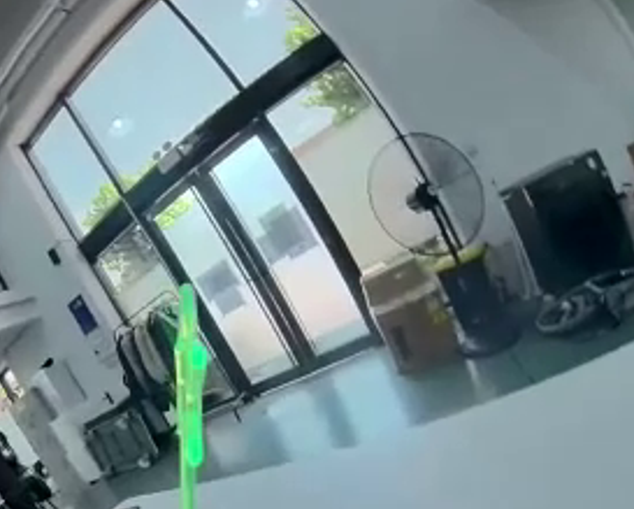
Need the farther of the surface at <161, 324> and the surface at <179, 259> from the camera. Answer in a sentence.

When the surface at <161, 324> and the surface at <179, 259> are compared by camera distance, the farther is the surface at <179, 259>.

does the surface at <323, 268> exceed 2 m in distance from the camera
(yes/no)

Yes.

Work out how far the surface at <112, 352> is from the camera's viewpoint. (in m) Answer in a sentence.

From the viewpoint of this photo, the surface at <112, 352> is 3.76 m away.

